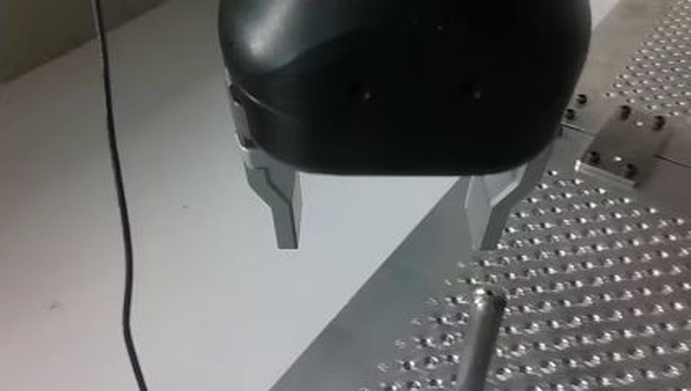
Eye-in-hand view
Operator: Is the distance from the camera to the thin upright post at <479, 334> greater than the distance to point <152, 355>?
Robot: Nope
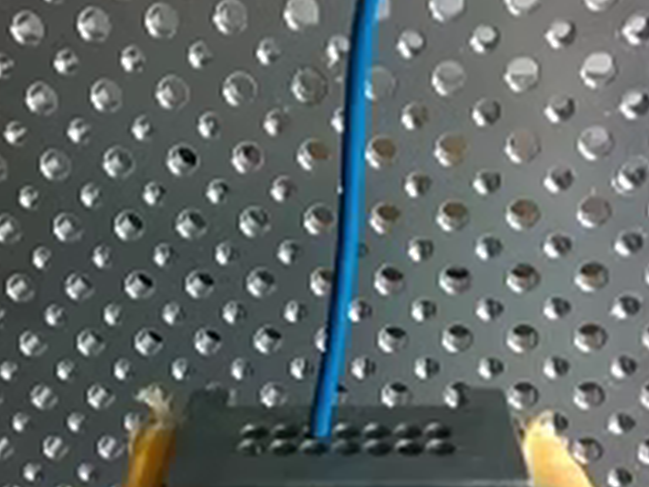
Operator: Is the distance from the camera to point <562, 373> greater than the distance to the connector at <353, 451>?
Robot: Yep
